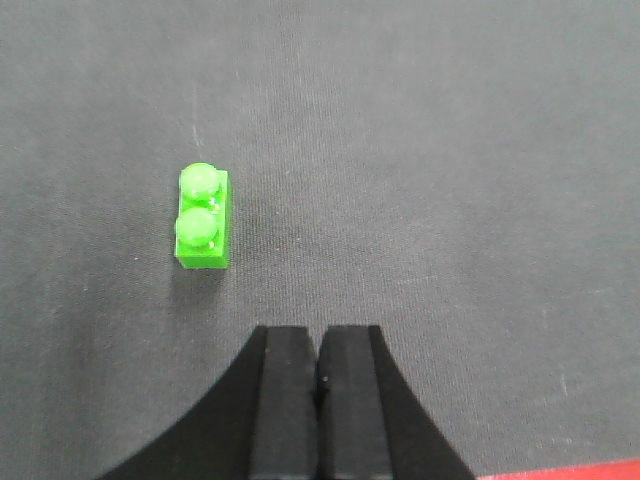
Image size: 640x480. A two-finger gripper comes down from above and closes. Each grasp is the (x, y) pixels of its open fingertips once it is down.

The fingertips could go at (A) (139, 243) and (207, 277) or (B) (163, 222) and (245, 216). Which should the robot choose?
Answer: B

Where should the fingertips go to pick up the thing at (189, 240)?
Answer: [[164, 218], [242, 218]]

